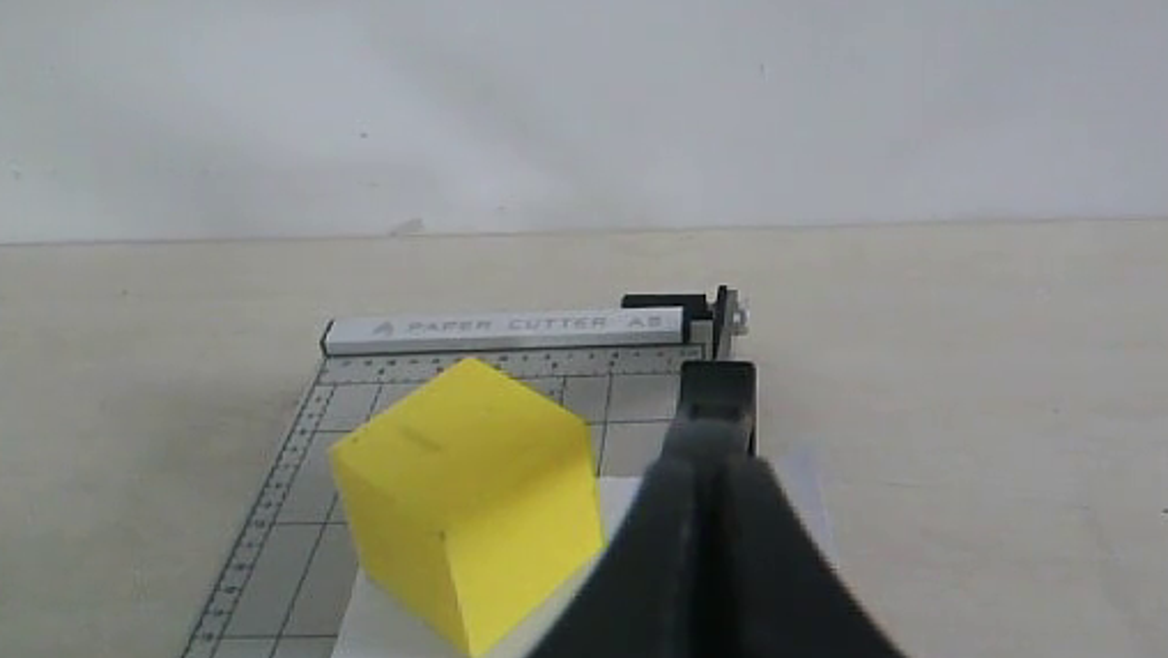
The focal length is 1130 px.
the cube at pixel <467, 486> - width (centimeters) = 9.2
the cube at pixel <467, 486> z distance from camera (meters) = 0.357
